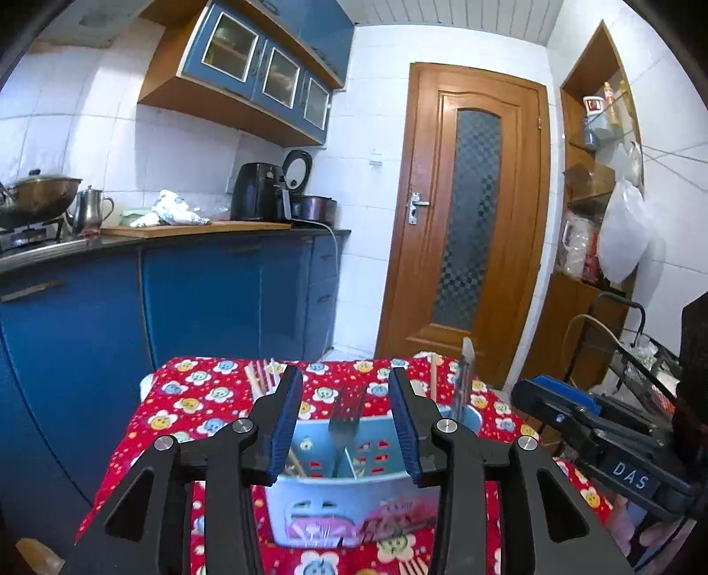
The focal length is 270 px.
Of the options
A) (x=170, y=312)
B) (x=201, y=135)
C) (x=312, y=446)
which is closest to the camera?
(x=312, y=446)

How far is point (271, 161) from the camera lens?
1492 millimetres

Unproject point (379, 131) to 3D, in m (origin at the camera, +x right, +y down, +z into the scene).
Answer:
(0.186, -1.014, 1.380)

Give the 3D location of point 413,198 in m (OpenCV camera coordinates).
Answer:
(0.364, -0.575, 1.401)

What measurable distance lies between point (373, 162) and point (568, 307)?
129.5 centimetres

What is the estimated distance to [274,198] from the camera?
1.153m

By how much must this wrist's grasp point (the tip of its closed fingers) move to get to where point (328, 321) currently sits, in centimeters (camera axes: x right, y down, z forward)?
(-11.8, 7.8, 153.2)

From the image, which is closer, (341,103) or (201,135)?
(201,135)

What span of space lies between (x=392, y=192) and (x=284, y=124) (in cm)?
70.5

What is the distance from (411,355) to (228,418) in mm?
1412

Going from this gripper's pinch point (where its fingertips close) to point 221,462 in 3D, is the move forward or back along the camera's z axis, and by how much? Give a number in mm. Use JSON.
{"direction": "back", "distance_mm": 71}

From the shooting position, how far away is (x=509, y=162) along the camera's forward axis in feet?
3.837

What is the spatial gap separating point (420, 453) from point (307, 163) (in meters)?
1.702

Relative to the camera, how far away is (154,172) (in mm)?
825

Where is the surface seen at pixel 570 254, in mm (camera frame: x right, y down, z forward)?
(1036, -227, 946)

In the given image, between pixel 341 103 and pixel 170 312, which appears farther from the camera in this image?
pixel 341 103

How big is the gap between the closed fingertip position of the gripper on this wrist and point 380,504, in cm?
11.7

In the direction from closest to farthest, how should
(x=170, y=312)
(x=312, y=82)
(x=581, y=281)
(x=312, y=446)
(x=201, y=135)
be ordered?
(x=312, y=446), (x=170, y=312), (x=581, y=281), (x=201, y=135), (x=312, y=82)

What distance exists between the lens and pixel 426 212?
54.94 inches

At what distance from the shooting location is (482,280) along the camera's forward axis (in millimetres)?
1394

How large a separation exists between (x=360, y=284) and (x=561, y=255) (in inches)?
45.70

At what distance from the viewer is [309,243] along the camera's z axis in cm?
121.8

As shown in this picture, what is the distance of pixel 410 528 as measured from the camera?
186 mm

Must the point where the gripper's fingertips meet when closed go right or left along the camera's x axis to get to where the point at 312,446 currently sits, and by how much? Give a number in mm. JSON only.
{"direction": "left", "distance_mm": 29}

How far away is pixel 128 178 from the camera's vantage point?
0.720 meters

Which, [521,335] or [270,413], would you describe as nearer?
[270,413]

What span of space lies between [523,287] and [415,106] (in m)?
1.212
